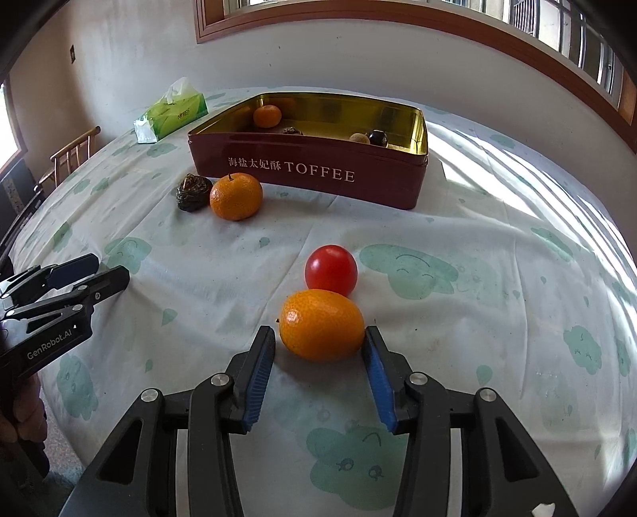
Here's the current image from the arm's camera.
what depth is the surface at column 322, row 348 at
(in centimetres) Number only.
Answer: 10
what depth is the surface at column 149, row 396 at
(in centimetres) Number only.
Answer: 6
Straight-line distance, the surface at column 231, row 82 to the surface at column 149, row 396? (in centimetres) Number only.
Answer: 99
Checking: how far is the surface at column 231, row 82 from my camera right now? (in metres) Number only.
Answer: 0.66
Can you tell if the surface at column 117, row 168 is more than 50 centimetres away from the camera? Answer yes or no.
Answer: No
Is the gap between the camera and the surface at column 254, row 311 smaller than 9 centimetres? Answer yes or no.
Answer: No
